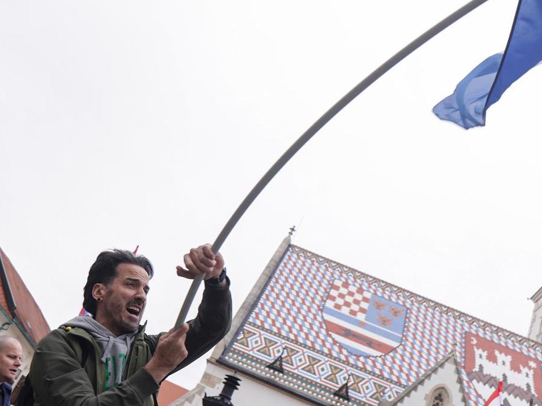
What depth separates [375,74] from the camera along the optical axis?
3.93m

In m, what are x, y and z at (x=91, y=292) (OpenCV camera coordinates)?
(-0.71, 0.36, 2.75)

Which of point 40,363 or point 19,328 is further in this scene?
point 19,328

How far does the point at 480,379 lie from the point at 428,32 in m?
20.7

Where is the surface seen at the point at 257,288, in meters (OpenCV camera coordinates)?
(-0.44, 2.96, 23.22)

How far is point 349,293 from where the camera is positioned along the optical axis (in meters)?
25.2

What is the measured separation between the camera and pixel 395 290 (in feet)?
87.1

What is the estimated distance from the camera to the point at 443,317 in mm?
25895

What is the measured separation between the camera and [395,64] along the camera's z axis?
3979 millimetres

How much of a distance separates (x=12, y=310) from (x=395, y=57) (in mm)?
25001

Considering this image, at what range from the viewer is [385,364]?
2211 cm

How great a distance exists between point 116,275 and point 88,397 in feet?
2.05

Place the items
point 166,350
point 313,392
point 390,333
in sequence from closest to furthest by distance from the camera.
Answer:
point 166,350
point 313,392
point 390,333

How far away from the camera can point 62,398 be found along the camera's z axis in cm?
212

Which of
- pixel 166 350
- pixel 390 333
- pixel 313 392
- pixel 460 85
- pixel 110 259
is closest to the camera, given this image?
pixel 166 350

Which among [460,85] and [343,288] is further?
[343,288]

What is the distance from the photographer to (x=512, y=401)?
72.0 ft

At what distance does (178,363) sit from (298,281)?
73.9ft

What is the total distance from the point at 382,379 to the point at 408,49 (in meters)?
18.8

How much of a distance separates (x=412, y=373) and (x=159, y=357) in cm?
2121

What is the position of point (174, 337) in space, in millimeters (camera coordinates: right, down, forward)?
(-313, 444, 2235)

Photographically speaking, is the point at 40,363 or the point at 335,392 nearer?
the point at 40,363

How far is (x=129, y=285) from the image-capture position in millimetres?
2610
